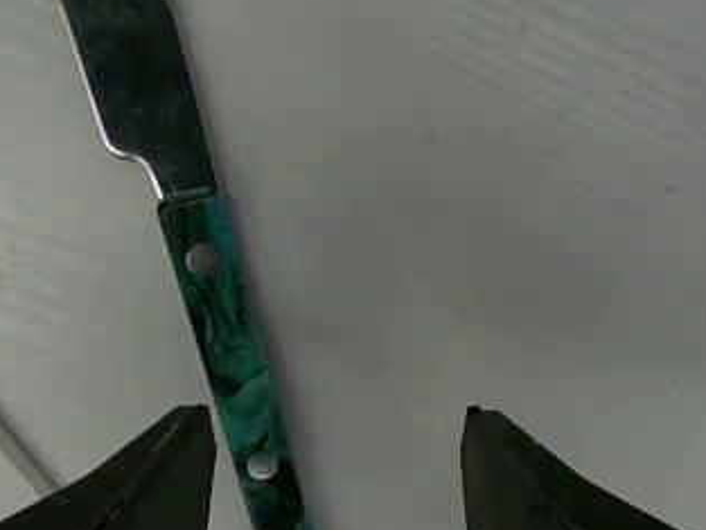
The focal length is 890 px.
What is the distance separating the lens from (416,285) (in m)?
0.17

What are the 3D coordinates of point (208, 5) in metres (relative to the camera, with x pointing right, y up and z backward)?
(-0.024, 0.043, -0.150)

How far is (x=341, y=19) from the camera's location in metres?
0.15

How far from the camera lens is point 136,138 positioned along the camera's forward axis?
15.6cm

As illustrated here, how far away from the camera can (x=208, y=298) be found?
16.5cm

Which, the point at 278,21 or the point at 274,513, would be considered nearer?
the point at 278,21

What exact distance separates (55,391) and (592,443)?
0.11 m

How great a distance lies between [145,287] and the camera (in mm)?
169

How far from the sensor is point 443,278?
6.84 inches

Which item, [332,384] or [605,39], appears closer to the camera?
[605,39]

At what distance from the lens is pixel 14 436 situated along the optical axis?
17.8 cm

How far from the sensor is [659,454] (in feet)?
0.64

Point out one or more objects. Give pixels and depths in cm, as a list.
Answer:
- green-handled knife (224, 341): 16.9 cm
- table (522, 37): 15.7 cm

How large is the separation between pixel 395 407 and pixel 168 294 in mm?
52

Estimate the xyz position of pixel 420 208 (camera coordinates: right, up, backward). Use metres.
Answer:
(0.013, 0.010, -0.168)

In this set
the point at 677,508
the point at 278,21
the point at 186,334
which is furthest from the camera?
the point at 677,508

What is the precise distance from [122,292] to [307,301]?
1.39 inches
